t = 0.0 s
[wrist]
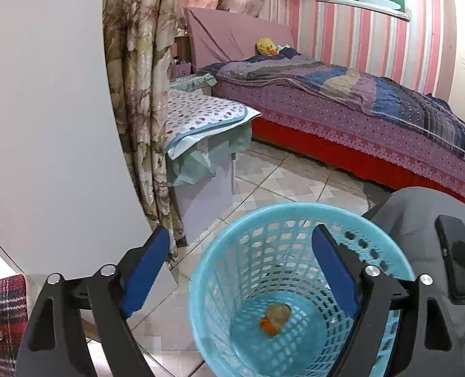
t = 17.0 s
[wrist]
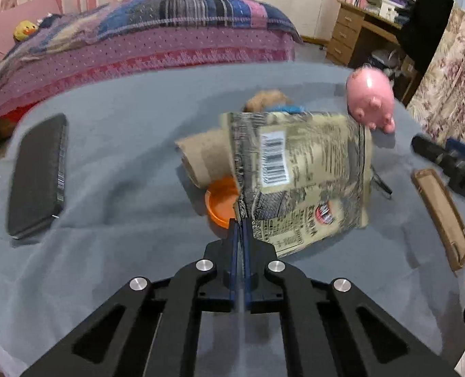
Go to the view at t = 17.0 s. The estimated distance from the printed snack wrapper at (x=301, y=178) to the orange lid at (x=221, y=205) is 7cm.
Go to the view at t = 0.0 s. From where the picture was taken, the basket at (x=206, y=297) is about 19cm away.
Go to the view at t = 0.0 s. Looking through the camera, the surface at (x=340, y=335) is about 26cm away.
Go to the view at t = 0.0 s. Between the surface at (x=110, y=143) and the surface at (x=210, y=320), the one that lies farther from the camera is the surface at (x=110, y=143).
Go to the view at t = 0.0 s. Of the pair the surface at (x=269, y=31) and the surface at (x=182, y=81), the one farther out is the surface at (x=269, y=31).
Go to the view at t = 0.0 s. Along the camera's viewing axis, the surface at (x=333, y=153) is 112cm out.
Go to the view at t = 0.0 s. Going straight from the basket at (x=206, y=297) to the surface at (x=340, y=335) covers 26cm.
